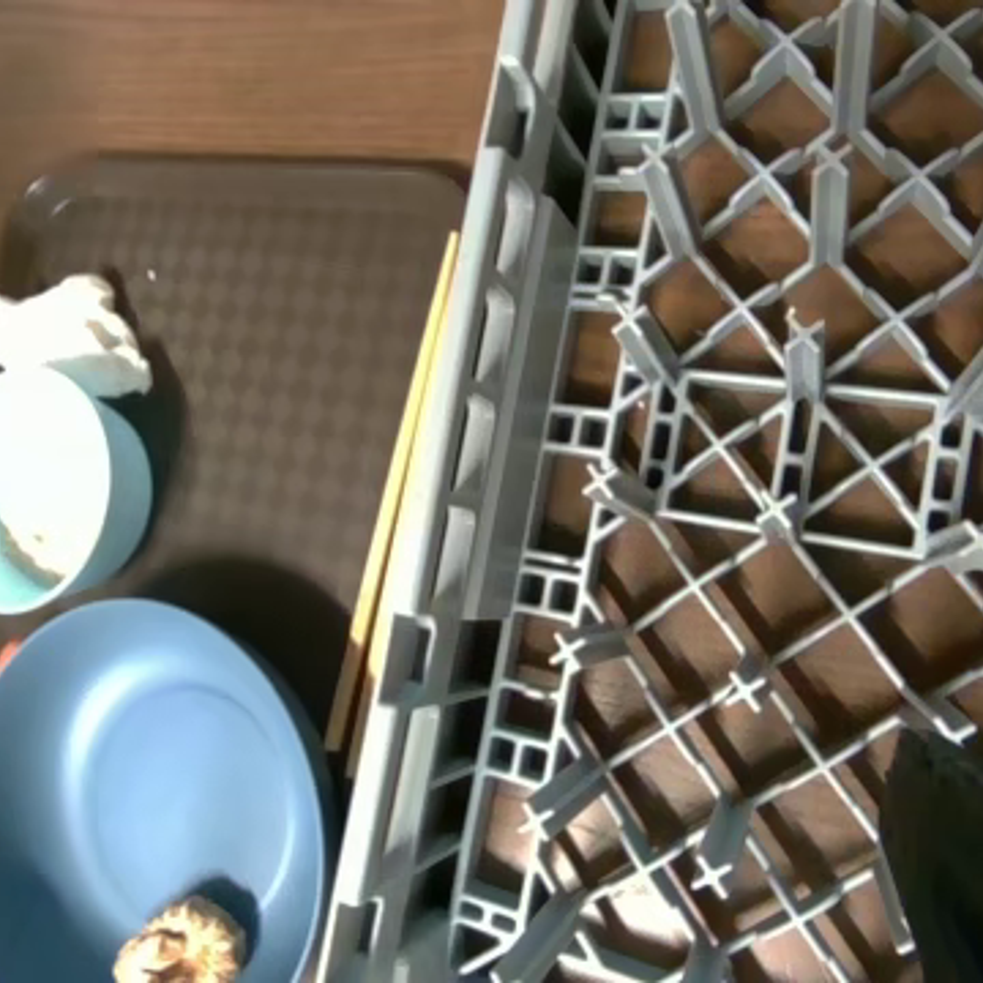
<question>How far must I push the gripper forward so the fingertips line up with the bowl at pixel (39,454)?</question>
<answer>Approx. 0.352 m.</answer>
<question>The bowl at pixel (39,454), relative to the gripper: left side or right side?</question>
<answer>I'd say left.</answer>
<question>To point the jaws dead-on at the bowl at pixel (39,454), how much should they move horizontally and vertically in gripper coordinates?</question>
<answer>Shift 0.211 m to the left and 0.105 m down.</answer>
